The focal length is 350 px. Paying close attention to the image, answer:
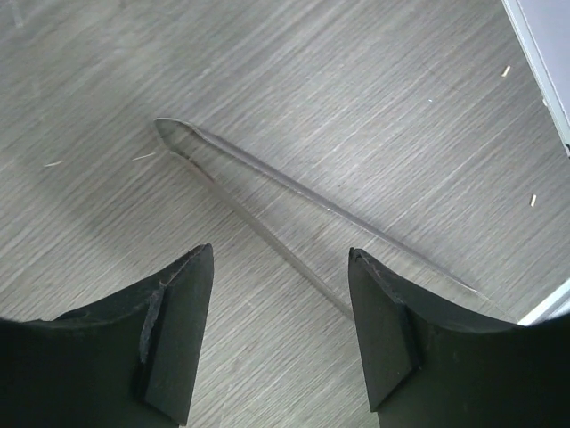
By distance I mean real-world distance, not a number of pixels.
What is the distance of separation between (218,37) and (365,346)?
0.575 feet

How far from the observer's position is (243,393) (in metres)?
0.249

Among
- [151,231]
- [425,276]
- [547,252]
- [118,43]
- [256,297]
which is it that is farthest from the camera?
[547,252]

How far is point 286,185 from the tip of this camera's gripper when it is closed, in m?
0.080

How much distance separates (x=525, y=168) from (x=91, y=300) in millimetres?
316

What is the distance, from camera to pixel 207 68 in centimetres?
19.6

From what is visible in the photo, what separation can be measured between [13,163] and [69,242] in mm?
51

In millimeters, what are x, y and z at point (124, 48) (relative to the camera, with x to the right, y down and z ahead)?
(-87, -88, 185)

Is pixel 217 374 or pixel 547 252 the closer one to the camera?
pixel 217 374

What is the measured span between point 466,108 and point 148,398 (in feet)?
0.820

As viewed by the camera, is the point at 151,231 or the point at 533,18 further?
the point at 533,18

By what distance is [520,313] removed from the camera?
29.3cm

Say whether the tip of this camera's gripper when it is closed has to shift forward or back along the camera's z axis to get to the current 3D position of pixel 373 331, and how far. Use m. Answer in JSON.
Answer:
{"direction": "back", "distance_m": 0.040}

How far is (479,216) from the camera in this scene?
0.854 feet

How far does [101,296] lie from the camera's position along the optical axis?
212 millimetres

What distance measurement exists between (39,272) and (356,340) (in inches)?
8.42

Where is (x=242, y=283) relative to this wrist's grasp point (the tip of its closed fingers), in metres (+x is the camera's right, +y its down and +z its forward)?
(-0.026, 0.028, 0.081)

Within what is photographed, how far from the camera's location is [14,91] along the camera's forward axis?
179mm

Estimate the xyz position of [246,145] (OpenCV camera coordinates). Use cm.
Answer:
(-2.4, -4.1, 21.0)

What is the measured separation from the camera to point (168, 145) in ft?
0.659

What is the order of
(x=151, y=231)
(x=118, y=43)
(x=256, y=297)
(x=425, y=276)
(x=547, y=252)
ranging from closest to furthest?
1. (x=118, y=43)
2. (x=151, y=231)
3. (x=256, y=297)
4. (x=425, y=276)
5. (x=547, y=252)

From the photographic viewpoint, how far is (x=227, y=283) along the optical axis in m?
0.228

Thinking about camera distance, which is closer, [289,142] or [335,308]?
[289,142]

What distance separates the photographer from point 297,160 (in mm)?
219

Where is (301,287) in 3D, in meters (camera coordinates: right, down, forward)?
(0.010, 0.051, 0.240)

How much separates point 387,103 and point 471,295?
0.167 meters

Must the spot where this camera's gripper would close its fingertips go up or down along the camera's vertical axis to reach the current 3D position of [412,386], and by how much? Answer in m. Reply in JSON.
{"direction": "down", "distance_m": 0.020}
